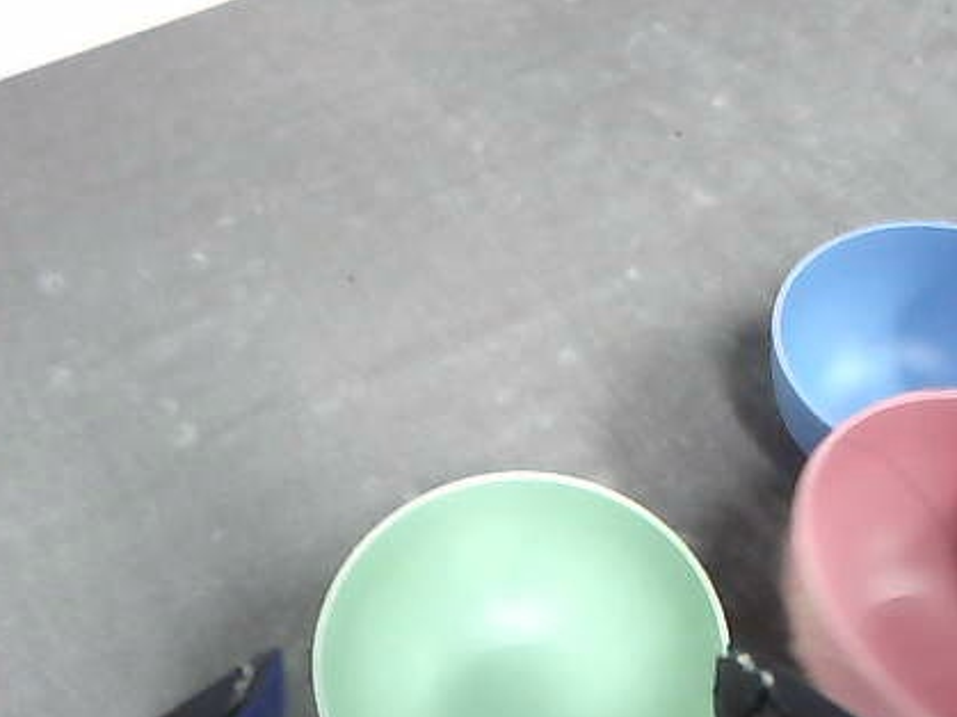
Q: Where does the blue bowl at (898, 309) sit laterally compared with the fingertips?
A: Maybe 19.7 cm to the right.
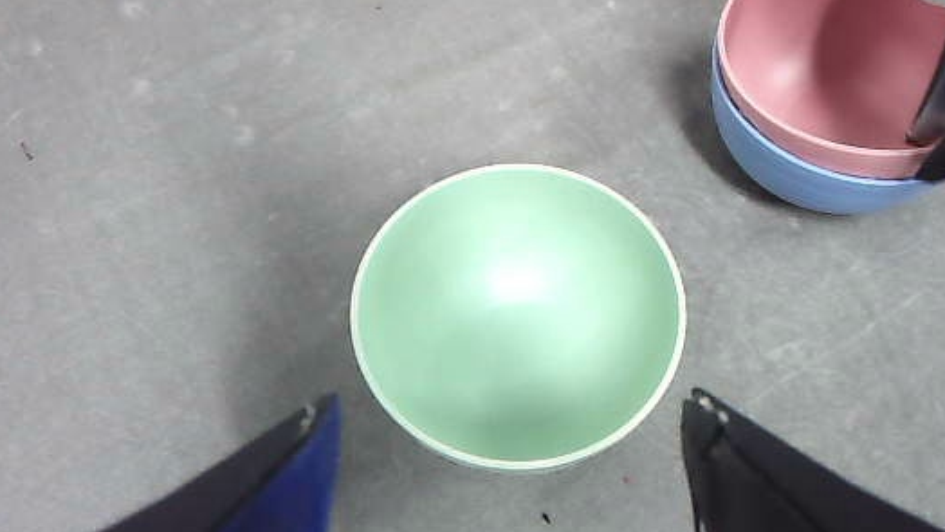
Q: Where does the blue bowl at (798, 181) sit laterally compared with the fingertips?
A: Maybe 14.5 cm to the right.
